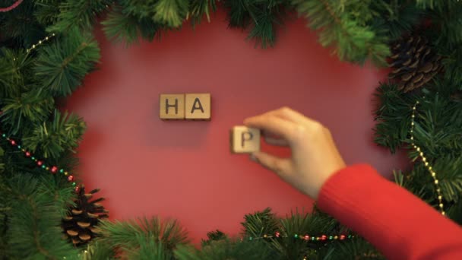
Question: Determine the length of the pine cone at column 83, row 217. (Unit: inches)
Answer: 2.9

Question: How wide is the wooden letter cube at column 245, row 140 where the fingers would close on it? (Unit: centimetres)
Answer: 3.0

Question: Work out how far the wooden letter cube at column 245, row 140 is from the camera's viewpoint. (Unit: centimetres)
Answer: 53.5

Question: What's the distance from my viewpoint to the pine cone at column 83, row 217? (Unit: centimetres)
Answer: 62.7

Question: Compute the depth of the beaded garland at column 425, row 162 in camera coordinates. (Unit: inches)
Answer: 21.7

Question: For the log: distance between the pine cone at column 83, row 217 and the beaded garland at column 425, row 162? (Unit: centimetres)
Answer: 41.3

